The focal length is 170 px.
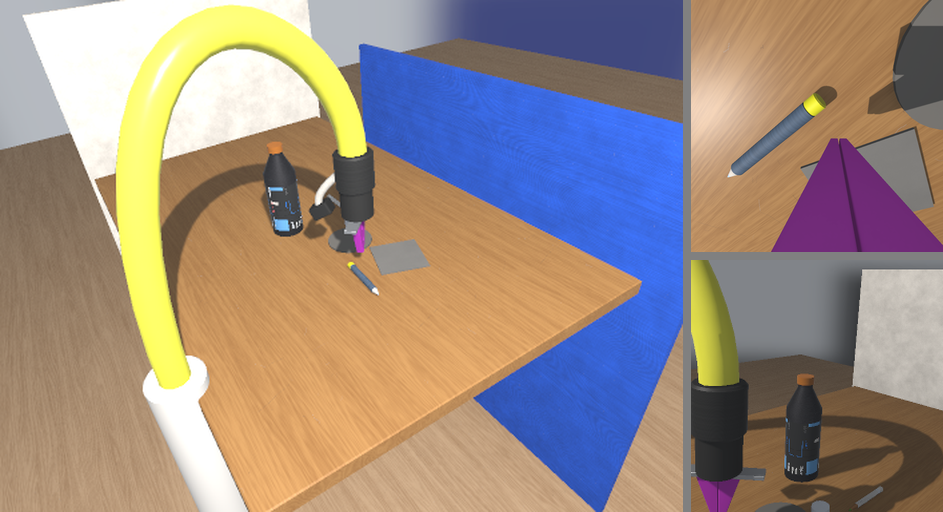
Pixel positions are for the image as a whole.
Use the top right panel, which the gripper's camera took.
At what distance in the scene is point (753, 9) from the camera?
9.0 centimetres

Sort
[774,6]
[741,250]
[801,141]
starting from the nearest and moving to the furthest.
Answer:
[774,6] < [801,141] < [741,250]

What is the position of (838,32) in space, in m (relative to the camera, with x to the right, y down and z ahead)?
(0.012, -0.052, 0.093)

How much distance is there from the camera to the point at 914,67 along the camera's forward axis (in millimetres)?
97

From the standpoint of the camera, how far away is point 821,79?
0.106 m

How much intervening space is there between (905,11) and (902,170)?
4.33 inches

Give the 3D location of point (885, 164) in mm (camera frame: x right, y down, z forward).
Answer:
(55, 30, 134)

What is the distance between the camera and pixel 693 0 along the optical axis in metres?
0.089

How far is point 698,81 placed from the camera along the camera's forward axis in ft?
0.361

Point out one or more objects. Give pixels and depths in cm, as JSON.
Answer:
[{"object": "marker", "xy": [778, 134], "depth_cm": 11.3}]

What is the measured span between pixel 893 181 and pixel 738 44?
0.154m

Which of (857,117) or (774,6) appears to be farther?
(857,117)

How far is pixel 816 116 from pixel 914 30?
7.4 cm

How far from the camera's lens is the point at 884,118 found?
4.63 inches

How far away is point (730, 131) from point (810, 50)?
8.4cm

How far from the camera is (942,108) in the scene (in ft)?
0.355

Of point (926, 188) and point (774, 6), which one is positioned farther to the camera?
point (926, 188)

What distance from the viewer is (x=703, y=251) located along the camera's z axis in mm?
219
